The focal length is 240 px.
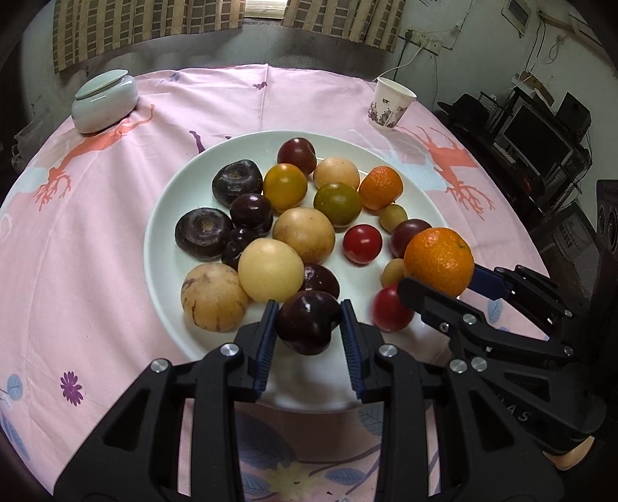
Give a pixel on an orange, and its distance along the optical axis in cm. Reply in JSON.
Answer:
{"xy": [438, 261], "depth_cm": 11.5}

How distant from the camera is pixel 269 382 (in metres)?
0.117

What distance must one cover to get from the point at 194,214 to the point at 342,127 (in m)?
0.277

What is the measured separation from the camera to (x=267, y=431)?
11.4 cm

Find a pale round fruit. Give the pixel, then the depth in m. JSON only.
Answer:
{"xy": [269, 269], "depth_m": 0.127}

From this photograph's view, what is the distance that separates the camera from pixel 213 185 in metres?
0.188

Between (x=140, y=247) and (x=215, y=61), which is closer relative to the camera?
(x=140, y=247)

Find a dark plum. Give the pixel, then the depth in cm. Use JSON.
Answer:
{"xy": [307, 322], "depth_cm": 10.1}

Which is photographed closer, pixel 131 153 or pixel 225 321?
pixel 225 321

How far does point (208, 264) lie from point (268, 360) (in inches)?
2.81

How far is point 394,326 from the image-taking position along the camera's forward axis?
0.491 feet

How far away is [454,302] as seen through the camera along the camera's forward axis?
0.099m

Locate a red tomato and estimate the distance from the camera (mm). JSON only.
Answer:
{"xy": [391, 308], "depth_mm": 148}

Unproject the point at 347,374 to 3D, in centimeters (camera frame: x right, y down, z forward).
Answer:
(2.5, 8.4, 13.6)

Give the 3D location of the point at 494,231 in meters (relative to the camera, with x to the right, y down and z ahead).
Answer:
(0.268, -0.019, 0.264)

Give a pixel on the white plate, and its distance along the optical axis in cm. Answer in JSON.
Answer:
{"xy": [166, 216], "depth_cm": 15.6}

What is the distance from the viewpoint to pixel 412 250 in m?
0.129

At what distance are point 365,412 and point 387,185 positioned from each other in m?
0.188

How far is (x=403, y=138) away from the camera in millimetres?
357

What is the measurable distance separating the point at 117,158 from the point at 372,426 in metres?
0.384

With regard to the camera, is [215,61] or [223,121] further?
[215,61]

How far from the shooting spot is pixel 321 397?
113mm
